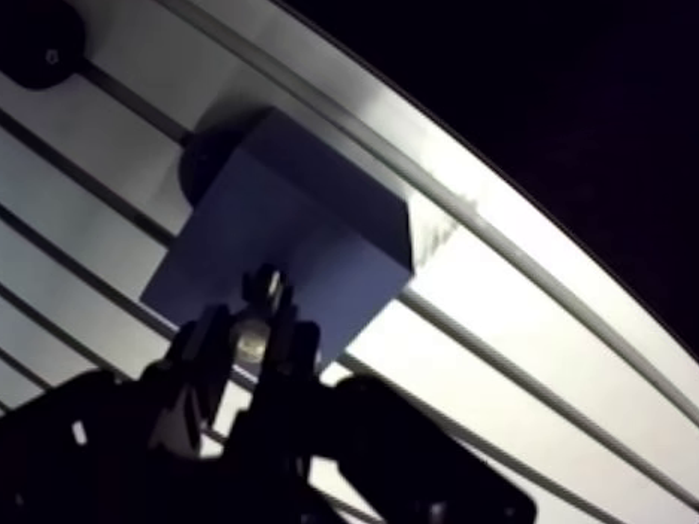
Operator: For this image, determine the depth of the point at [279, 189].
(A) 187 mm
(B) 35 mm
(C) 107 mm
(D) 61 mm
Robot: (A)
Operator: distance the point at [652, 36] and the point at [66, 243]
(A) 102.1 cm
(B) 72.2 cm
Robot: (A)
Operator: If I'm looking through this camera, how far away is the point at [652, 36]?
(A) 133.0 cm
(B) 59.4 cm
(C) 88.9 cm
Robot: (C)
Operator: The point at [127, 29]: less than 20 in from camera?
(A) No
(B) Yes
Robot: (B)
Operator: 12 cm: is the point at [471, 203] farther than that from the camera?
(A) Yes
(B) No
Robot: (A)
